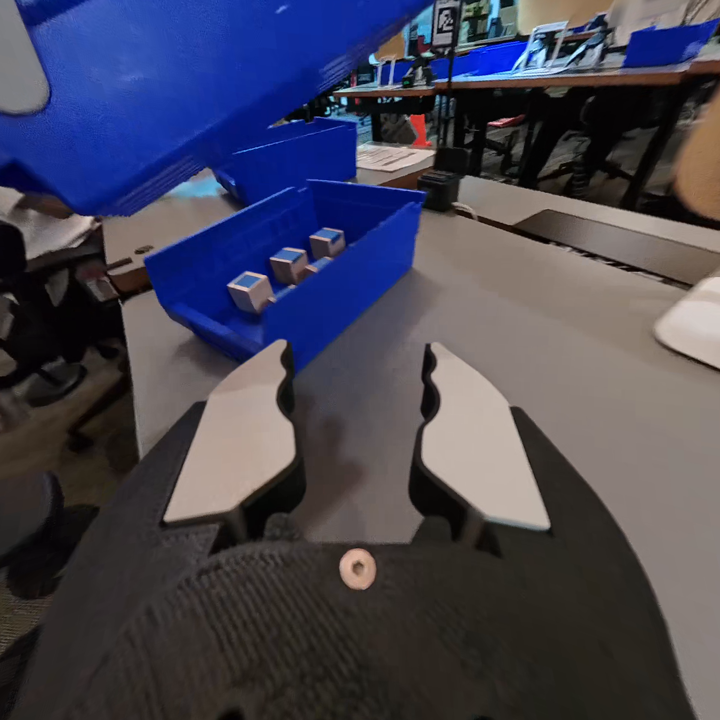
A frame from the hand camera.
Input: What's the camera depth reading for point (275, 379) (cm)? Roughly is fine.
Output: 10 centimetres
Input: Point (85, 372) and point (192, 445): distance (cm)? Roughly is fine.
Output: 189 centimetres
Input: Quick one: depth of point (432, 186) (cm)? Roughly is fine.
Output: 57 centimetres
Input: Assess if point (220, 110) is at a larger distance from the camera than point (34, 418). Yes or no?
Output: no
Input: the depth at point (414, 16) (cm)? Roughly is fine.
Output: 17 centimetres
